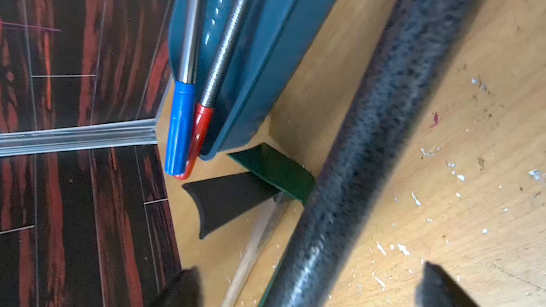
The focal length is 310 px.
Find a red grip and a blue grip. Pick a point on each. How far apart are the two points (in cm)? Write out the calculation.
Red grip: pixel (203, 112), depth: about 39.6 cm
Blue grip: pixel (184, 91), depth: about 37.6 cm
Gap in the image plane: about 2.9 cm
Depth gap = 39.6 - 37.6 = 2.0 cm
Straight-line distance = sqrt(gap in the image plane^2 + depth gap^2) = sqrt(2.9^2 + 2.0^2) = 3.5 cm
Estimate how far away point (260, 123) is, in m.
0.42
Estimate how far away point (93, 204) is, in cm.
79.8
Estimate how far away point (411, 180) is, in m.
0.26
